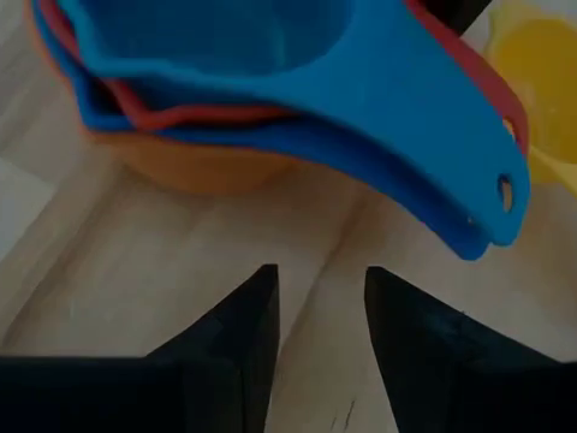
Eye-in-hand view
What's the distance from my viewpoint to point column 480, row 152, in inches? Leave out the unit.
3.8

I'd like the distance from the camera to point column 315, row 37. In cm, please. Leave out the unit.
9.1

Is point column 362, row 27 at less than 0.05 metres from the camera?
No

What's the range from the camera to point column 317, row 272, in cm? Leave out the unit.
14.4

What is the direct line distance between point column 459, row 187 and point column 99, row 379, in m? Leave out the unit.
0.084

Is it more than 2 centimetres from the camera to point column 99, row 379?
Yes

